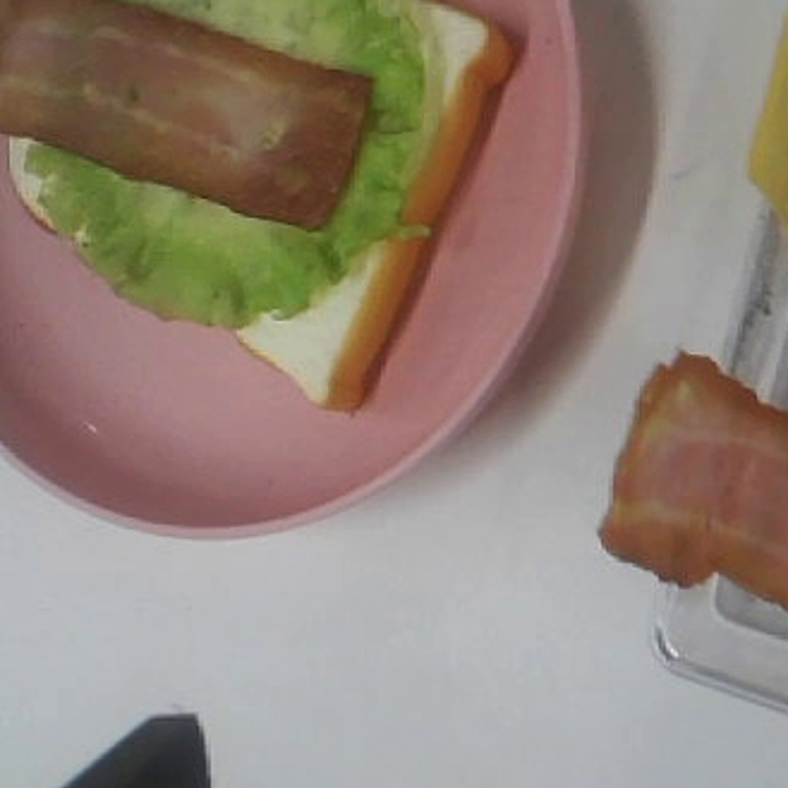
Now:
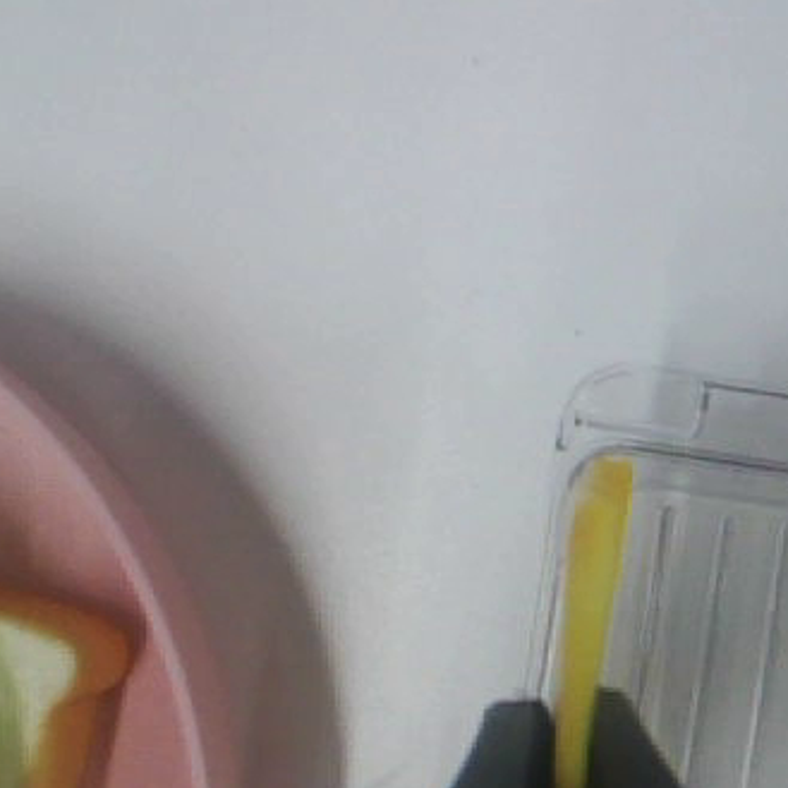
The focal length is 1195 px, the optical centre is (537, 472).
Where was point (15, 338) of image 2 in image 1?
out of view
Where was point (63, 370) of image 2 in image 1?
out of view
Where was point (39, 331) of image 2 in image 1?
out of view
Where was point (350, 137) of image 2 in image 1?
out of view
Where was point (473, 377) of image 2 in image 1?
out of view
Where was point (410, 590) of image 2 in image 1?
[719, 30]
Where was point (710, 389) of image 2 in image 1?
out of view
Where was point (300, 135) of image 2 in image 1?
out of view
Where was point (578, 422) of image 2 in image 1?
out of view
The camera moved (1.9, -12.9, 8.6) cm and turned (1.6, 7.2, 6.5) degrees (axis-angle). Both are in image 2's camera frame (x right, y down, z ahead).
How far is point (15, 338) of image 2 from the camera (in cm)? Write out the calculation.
Same point in image 1: out of view, so can't triangulate
Depth by eye ~ 23.8 cm
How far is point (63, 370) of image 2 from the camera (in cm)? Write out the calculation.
Same point in image 1: out of view, so can't triangulate
Depth by eye ~ 23.7 cm
